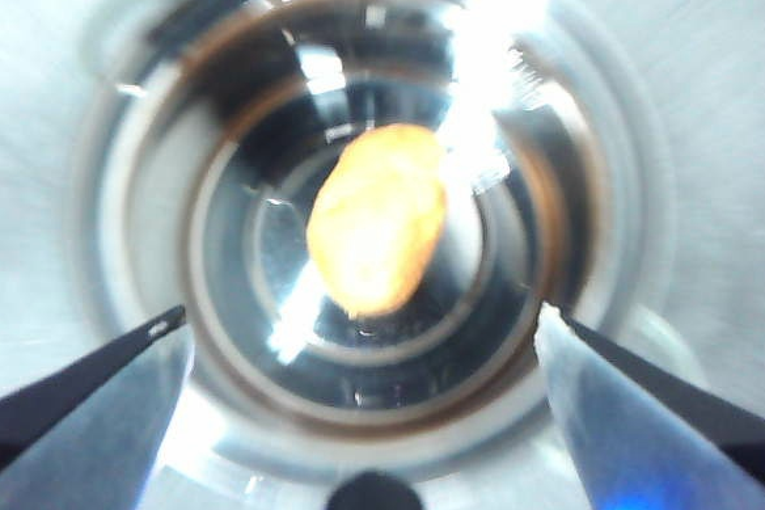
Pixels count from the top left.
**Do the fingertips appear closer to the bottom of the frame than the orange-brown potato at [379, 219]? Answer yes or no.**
yes

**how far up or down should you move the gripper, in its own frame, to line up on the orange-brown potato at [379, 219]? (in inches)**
1.0 inches down

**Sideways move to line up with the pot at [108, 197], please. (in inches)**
4.3 inches to the left

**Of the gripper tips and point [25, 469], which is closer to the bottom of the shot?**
point [25, 469]

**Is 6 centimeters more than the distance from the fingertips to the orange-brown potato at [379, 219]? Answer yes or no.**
no

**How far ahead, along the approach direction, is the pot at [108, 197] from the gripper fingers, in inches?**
4.7 inches

